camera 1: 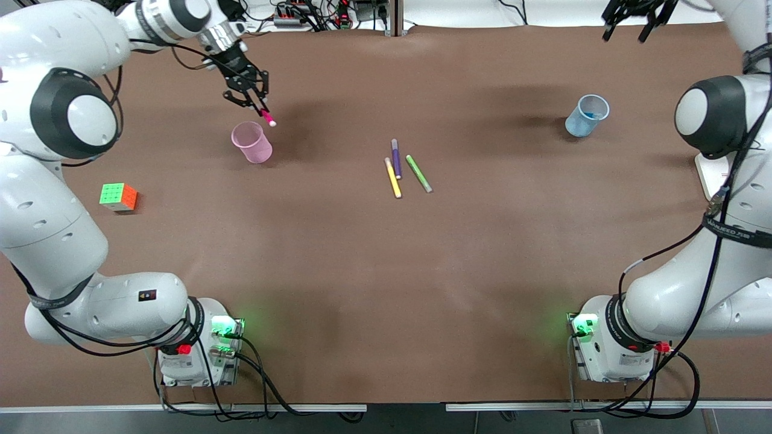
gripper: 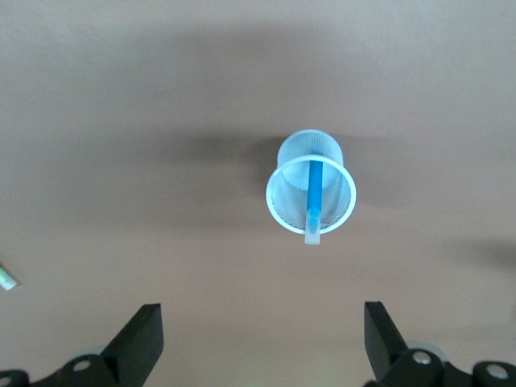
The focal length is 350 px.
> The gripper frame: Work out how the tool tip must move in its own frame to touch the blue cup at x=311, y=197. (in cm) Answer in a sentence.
The three-part move needed to put the fingertips on the blue cup at x=311, y=197 is 3.9 cm to the right, 2.2 cm up and 20.8 cm forward.
